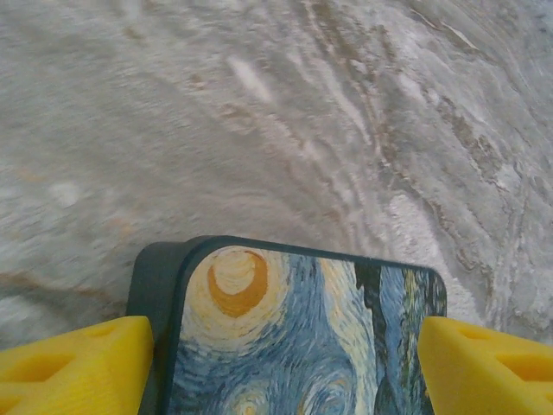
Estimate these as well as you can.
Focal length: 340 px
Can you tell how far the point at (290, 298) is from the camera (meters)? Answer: 0.107 m
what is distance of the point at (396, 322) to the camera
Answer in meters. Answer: 0.134 m
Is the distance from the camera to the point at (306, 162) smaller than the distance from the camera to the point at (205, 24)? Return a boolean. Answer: False
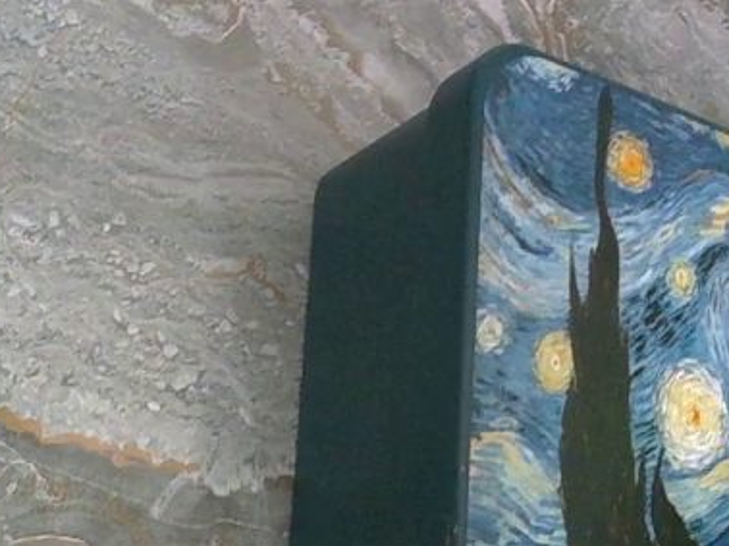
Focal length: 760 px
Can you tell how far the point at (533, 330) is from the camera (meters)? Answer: 0.136 m
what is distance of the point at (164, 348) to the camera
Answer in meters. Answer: 0.179 m
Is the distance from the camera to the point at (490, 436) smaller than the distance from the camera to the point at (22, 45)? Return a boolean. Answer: True
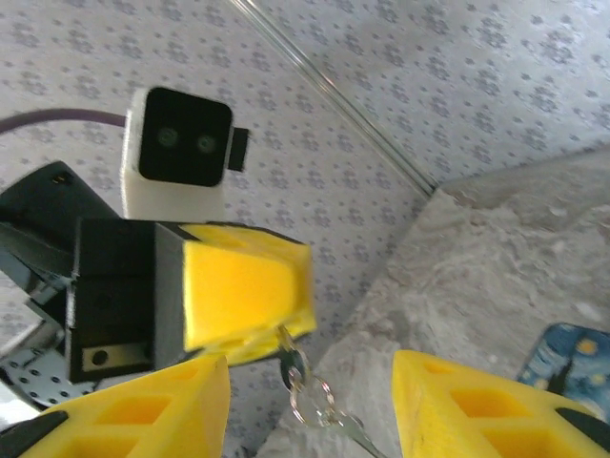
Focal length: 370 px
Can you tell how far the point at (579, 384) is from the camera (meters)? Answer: 0.281 m
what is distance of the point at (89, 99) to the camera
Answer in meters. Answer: 0.699 m
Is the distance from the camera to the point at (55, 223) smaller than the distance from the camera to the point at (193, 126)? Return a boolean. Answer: False
